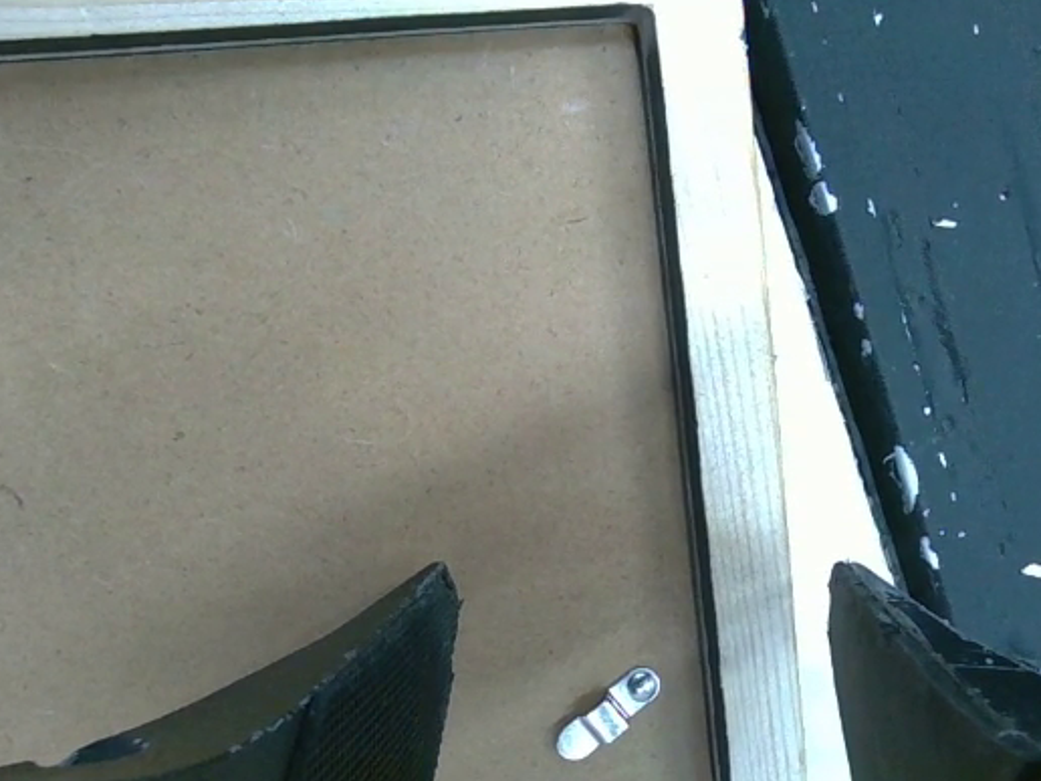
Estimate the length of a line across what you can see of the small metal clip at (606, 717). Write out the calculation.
Real size ≈ 2.5 cm
Edge pixels: (561, 757), (657, 674)
Size in the image = √((657 − 561)² + (757 − 674)²) = 127 px
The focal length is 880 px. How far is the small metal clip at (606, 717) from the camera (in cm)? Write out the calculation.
Depth = focal length × real size / size in the image = 880 × 2.5 / 127 = 17.3 cm
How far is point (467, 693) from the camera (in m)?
0.16
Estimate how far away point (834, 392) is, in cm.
17.4
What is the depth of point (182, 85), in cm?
13.1
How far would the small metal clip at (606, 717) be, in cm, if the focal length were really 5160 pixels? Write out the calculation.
Depth = focal length × real size / size in the image = 5160 × 2.5 / 127 = 101.6 cm
